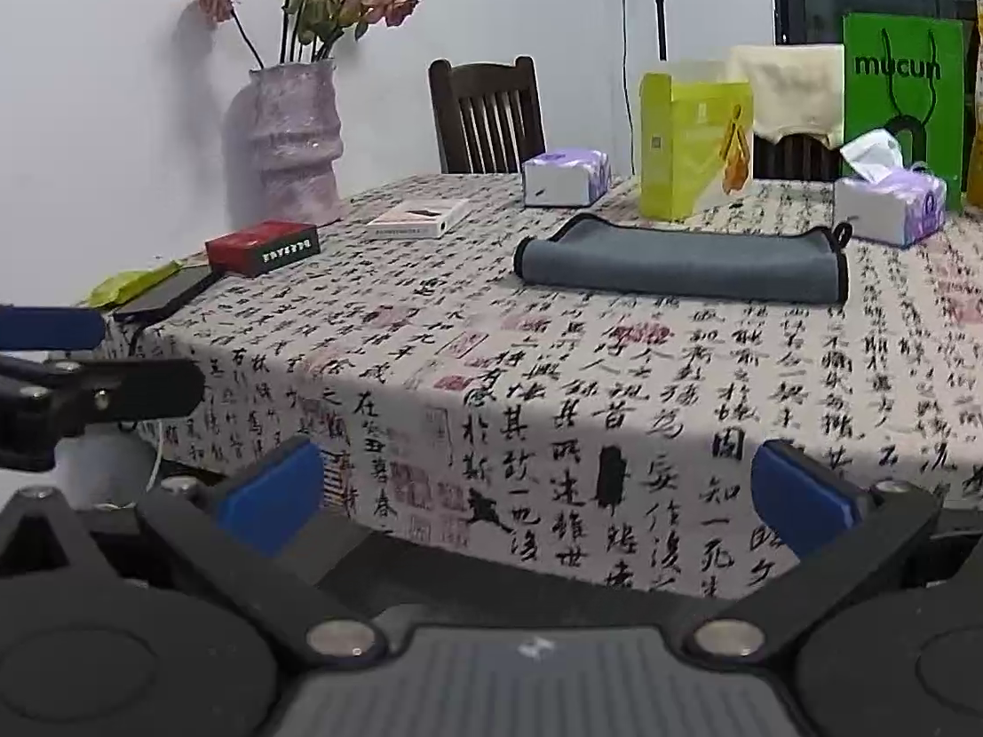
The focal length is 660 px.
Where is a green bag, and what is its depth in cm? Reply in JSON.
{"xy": [904, 87], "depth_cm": 77.0}
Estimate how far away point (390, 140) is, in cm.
123.3
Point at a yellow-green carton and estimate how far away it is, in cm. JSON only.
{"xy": [697, 119], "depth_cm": 79.0}
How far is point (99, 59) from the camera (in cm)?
65.7
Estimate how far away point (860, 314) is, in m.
0.48
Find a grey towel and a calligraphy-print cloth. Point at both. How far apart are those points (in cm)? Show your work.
Grey towel: at (589, 255), depth ≈ 58.0 cm
Calligraphy-print cloth: at (490, 416), depth ≈ 39.9 cm
Gap across the image ≈ 13.0 cm
Depth gap = 58.0 − 39.9 = 18.1 cm
Total distance = √(gap across the image² + depth gap²) = √(13.0² + 18.1²) = 22.3 cm
